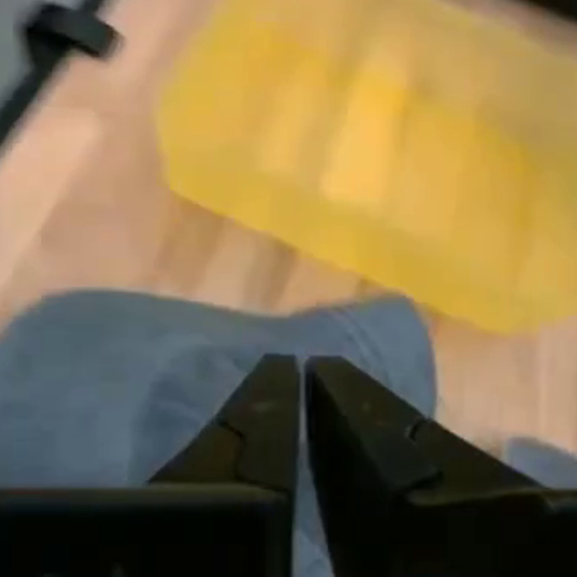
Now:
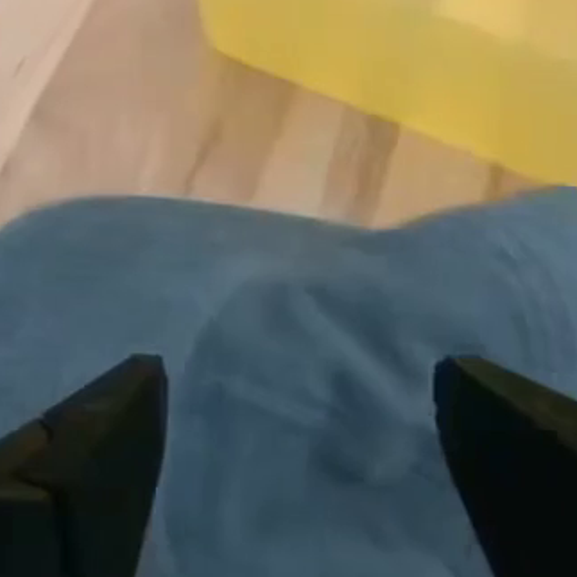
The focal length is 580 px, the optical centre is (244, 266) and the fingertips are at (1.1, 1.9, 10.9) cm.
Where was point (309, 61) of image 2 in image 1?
[237, 206]
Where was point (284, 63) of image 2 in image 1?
[220, 205]
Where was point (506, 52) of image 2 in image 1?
[363, 219]
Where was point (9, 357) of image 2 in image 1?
[33, 388]
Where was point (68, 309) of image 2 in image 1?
[74, 359]
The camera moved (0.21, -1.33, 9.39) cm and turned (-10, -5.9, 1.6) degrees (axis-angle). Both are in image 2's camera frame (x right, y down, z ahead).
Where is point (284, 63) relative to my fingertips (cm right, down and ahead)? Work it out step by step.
Match in image 1: (220, 205)
Lens distortion: small
Without the rotation = (220, 205) rotated by (10, 5.9, -1.6) degrees = (277, 99)
Shift in y = 99 − 63 = 36 px
Pixels from centre = 99 − 266 = -167 px
Depth = (focal length × move down − pixels from centre × move ahead) ÷ shift = (580 × (-1.33) − (-167) × 9.39) ÷ 36 = (-771.4 − (-1568.13)) ÷ 36 = 796.73 ÷ 36 = 22.1 cm
Right of the camera = (x − centre x) × depth ÷ focal length = (284 − 244) × 22.1 ÷ 580 = 1.5 cm
Down from the camera = (y − centre y) × depth ÷ focal length = (63 − 266) × 22.1 ÷ 580 = -7.7 cm
Offset = (right, down, depth) − fingertips = (1.5, -7.7, 22.1) − (1.1, 1.9, 10.9) = (0.4, -9.6, 11.2) cm
Between the fingers? no
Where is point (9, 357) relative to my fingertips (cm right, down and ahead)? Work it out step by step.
Match in image 1: (33, 388)
Lens distortion: small
Without the rotation = (33, 388) rotated by (10, 5.9, -1.6) degrees = (104, 288)
Shift in x = 104 − 9 = 95 px
Pixels from centre = 104 − 244 = -140 px
Depth = (focal length × move right − pixels from centre × move ahead) ÷ shift = (580 × 0.21 − (-140) × 9.39) ÷ 95 = (121.8 − (-1314.6)) ÷ 95 = 1436.4 ÷ 95 = 15.1 cm
Right of the camera = (x − centre x) × depth ÷ focal length = (9 − 244) × 15.1 ÷ 580 = -6.1 cm
Down from the camera = (y − centre y) × depth ÷ focal length = (357 − 266) × 15.1 ÷ 580 = 2.4 cm
Offset = (right, down, depth) − fingertips = (-6.1, 2.4, 15.1) − (1.1, 1.9, 10.9) = (-7.2, 0.5, 4.2) cm
Between the fingers? no
